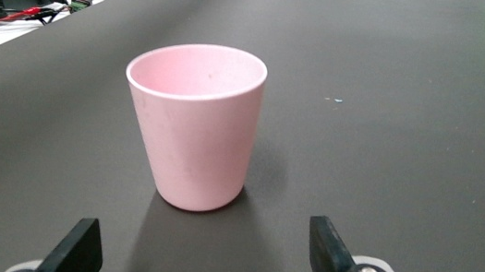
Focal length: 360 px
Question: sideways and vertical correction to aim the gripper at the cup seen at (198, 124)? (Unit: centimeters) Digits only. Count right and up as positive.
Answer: [-1, +5]

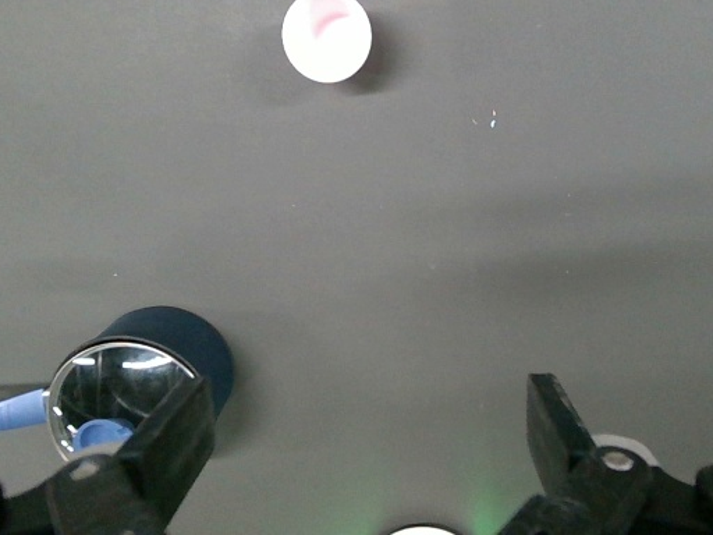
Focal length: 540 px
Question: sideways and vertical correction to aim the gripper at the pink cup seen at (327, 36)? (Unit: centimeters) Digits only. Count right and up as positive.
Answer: [-6, +19]

